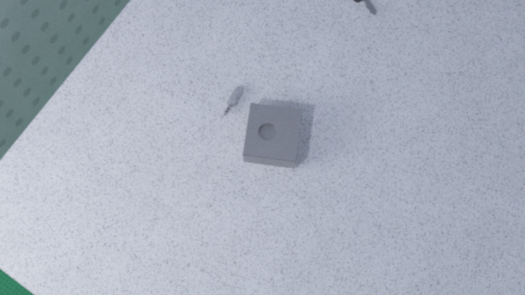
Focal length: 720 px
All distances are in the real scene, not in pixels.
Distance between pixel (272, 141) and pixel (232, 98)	0.08 meters
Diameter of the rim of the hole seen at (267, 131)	0.02 meters
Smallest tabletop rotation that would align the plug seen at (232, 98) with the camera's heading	33 deg
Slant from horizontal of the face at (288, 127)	0 deg
